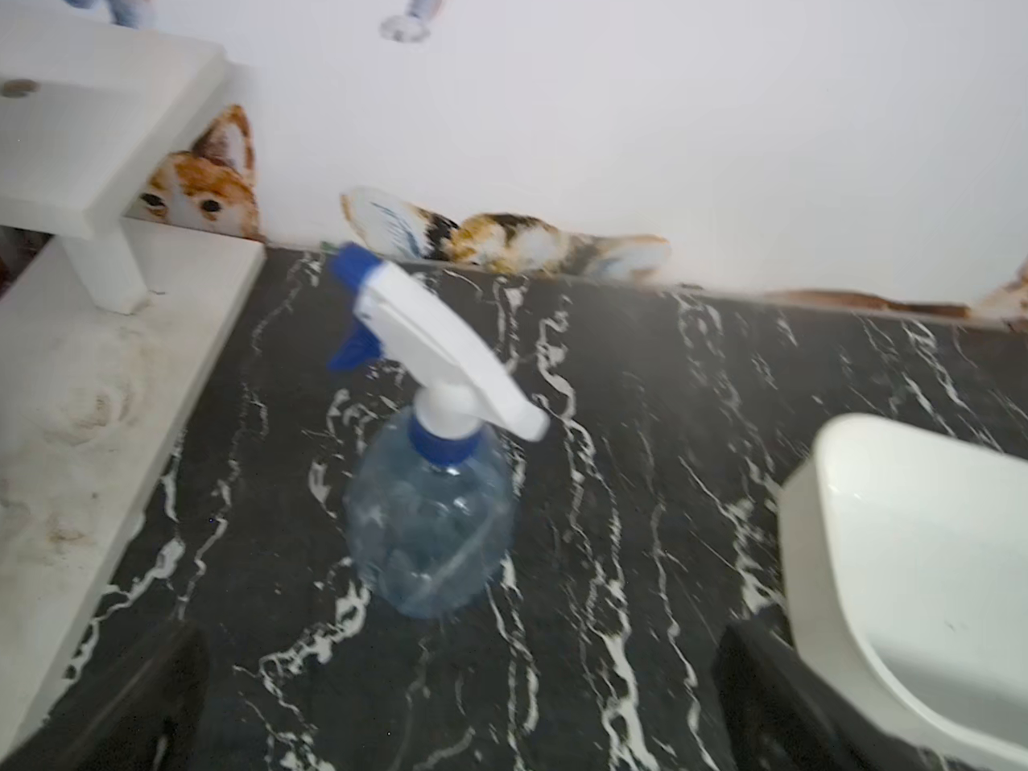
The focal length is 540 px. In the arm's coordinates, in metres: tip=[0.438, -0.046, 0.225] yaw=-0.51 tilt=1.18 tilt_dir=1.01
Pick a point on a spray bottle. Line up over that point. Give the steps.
Spray bottle: at (429, 491)
Going straight down, the gripper lands at: (406, 768)
Error right in the picture ≈ -0.001 m
Error up in the picture ≈ 0.078 m
Picture right, in the arm's axes = (cos(yaw), sin(yaw)) = (cos(-0.51), sin(-0.51)) = (0.873, -0.488)
Picture up, in the arm's axes = (-sin(yaw), cos(yaw)) = (0.488, 0.873)
Move = error right · picture right + error up · picture up = -0.001 · (0.873, -0.488) + 0.078 · (0.488, 0.873) = (0.037, 0.069) m
Target = tip + move = (0.438, -0.046) + (0.037, 0.069) = (0.475, 0.023) m
Length of the move = √(0.037² + 0.069²) = 0.078 m
Lined up before moving (within 0.02 m)? 0.078 ≥ 0.02, so no
